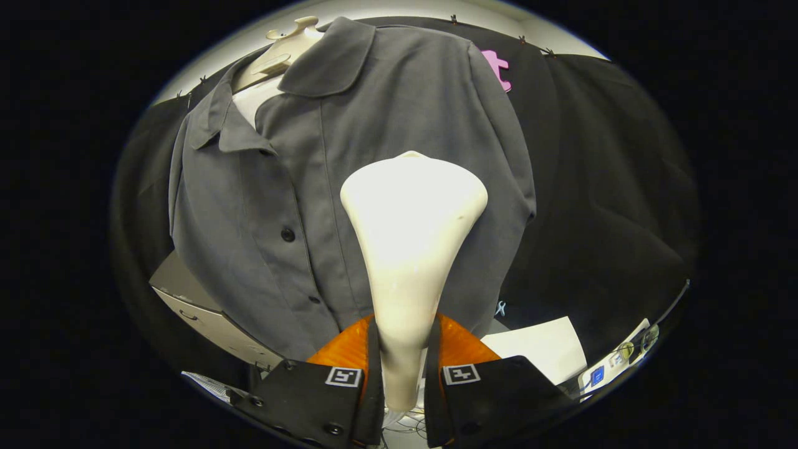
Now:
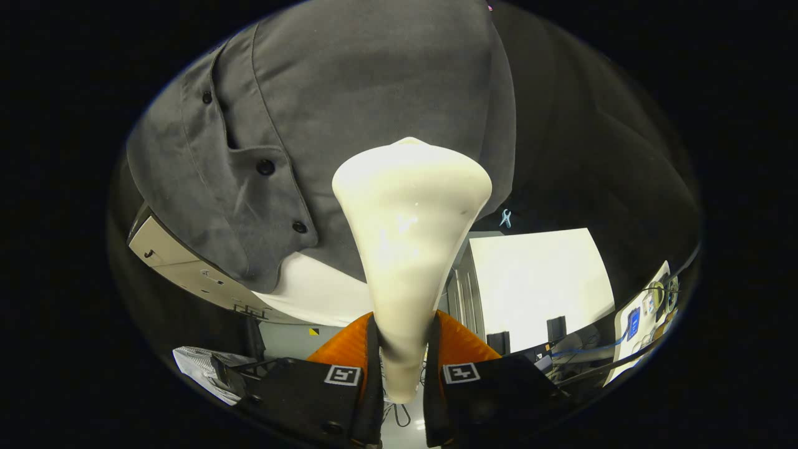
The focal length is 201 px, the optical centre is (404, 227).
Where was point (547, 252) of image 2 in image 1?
[533, 343]
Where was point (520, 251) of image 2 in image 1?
[509, 345]
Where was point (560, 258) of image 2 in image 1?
[545, 346]
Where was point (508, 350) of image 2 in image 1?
hidden
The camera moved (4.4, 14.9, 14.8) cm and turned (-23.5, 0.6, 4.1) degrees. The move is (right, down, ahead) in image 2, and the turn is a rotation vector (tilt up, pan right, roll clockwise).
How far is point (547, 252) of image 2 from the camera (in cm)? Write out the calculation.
Same point in image 1: (533, 343)
Lens distortion: too large to triangulate
Depth by eye ≈ 61.6 cm
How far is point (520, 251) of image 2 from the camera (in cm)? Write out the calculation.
Same point in image 1: (509, 345)
Lens distortion: too large to triangulate
Depth by eye ≈ 62.5 cm
